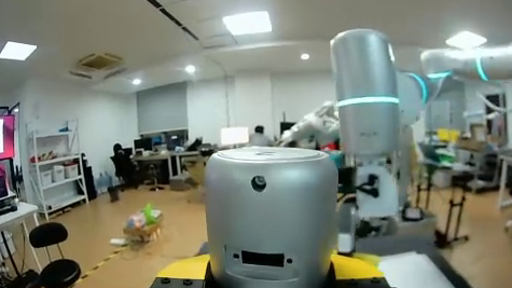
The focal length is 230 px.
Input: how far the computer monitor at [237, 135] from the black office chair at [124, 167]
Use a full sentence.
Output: From the computer monitor at [237, 135] to the black office chair at [124, 167] it is 285.0 cm.
